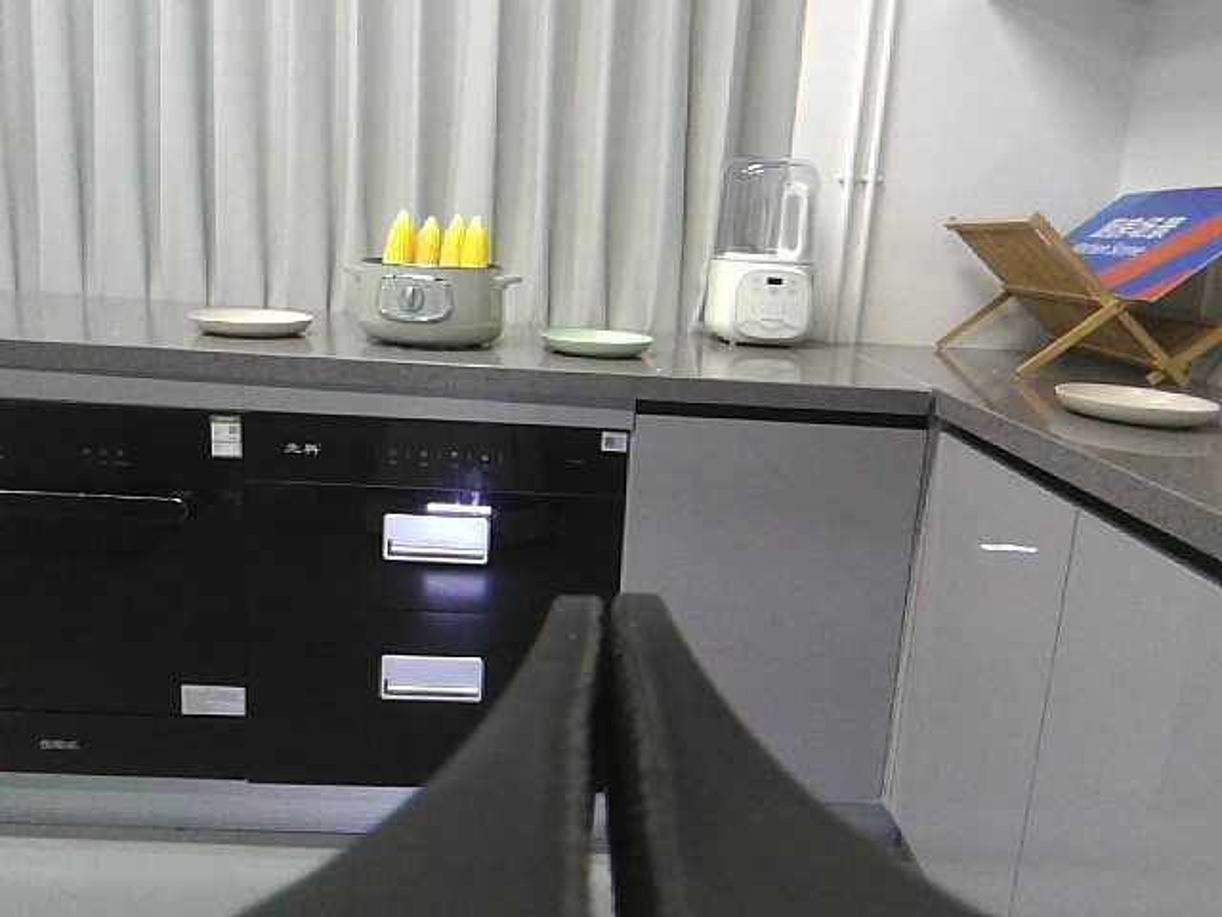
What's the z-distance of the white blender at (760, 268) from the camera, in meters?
It's roughly 1.836 meters from the lens.
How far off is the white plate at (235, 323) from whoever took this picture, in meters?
Roughly 1.554 meters from the viewpoint.
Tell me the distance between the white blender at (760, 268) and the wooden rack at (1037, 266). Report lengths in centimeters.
It's about 49.5 centimeters.
